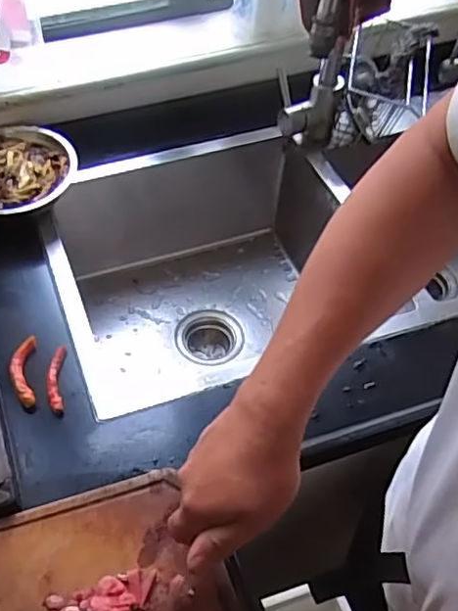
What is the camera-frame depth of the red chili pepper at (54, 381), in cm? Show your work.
Edge pixels: (60, 345), (58, 416)
True size parallel to the image plane ≈ 8.1 cm
Size in the image = √((60 - 58)² + (416 - 345)²) = 71 px
Focal length ≈ 600 px
Depth = focal length · true size / size in the image = 600 · 8.1 / 71 = 68.5 cm
